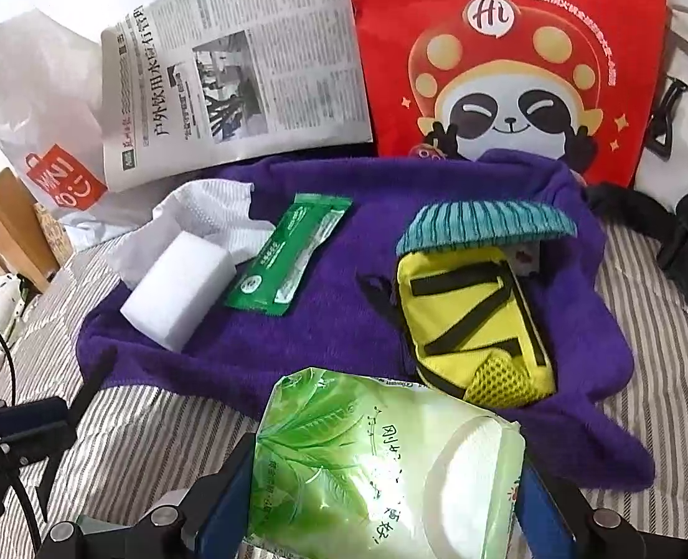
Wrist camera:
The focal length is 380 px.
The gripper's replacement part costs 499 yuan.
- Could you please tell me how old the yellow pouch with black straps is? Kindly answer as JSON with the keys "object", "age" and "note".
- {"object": "yellow pouch with black straps", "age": null, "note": "The age can't be told from the photo."}
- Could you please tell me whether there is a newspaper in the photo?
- Yes, there is.
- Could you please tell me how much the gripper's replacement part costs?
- The replacement part costs 499 yuan.
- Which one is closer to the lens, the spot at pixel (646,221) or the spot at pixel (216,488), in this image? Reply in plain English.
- The spot at pixel (216,488) is nearer.
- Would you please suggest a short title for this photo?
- Assorted Items on Striped Bedding
